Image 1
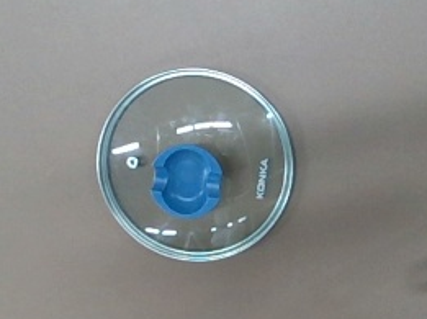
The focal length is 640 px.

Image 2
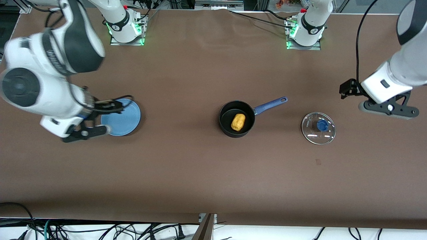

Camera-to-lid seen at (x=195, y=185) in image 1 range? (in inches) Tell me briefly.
20.0 in, roughly.
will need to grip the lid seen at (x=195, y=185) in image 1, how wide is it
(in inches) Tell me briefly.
It measures about 6.7 in.
